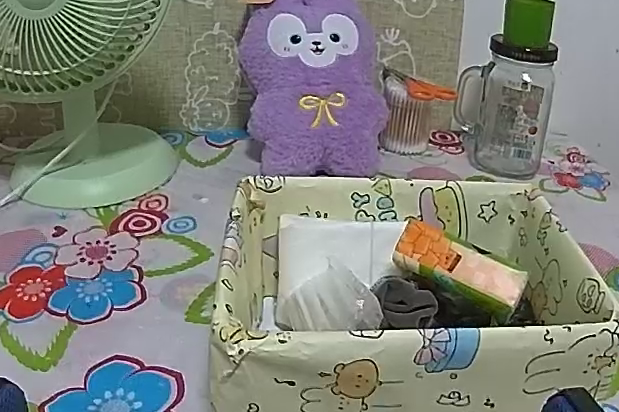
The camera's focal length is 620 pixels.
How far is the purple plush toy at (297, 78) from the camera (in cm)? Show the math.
Actual size ≈ 13.4 cm
Endpoints: (249, 85), (380, 68)
Apparent size = sqrt((380 - 249)^2 + (85 - 68)^2) = 132 px
Distance from the camera = focal length * actual size / apparent size = 620 * 13.4 / 132 = 62.9 cm
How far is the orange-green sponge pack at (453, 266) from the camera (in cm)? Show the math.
Actual size ≈ 7.3 cm
Endpoints: (400, 238), (519, 302)
Apparent size = sqrt((519 - 400)^2 + (302 - 238)^2) = 135 px
Distance from the camera = focal length * actual size / apparent size = 620 * 7.3 / 135 = 33.5 cm
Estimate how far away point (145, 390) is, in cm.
35.5
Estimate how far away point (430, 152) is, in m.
0.677
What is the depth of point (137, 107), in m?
0.710
